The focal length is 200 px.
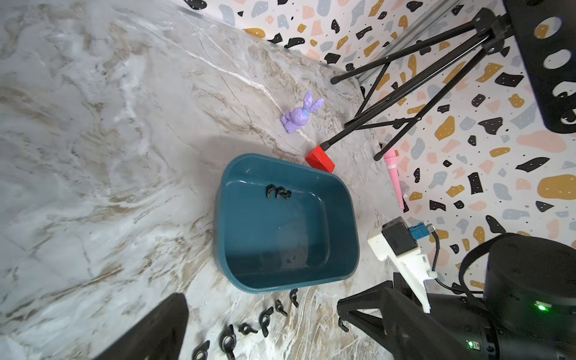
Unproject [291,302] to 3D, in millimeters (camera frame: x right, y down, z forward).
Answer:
(10, 168, 316)

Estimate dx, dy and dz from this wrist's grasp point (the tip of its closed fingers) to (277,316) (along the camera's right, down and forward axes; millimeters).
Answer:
(-10, 128, 203)

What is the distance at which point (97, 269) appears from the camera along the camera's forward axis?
20.4 cm

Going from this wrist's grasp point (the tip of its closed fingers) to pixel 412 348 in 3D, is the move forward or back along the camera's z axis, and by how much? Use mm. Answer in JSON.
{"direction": "back", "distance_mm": 21}

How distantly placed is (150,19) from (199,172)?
23.9 centimetres

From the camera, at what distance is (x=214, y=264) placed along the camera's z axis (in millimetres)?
267

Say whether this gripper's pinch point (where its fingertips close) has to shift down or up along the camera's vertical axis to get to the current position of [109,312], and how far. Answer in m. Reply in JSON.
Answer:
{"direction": "down", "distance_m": 0.066}

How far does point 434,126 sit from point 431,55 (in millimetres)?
186

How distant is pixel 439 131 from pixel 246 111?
0.552 meters

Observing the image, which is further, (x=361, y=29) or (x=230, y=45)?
(x=361, y=29)

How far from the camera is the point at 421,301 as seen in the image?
0.222 m

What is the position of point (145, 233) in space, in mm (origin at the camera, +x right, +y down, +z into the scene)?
(-161, 50, 234)

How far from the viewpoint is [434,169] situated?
590 millimetres

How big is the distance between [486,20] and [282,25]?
14.34 inches

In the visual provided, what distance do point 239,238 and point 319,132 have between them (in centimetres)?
30.3

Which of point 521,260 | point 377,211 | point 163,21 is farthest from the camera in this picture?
point 377,211

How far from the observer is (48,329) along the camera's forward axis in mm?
176

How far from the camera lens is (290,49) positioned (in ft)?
1.683

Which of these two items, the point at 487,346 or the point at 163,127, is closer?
the point at 487,346

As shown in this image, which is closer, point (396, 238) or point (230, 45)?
point (396, 238)

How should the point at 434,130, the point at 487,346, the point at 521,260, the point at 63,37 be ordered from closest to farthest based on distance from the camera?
the point at 521,260 → the point at 487,346 → the point at 63,37 → the point at 434,130

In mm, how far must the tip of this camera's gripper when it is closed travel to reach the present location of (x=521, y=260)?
198

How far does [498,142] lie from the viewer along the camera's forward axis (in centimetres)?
49.2

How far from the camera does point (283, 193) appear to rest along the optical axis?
14.08 inches

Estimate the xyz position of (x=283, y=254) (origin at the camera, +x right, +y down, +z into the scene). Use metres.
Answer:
(-0.001, 0.102, 0.328)

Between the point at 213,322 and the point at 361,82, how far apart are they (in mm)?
750

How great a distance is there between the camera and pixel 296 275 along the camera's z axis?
307 millimetres
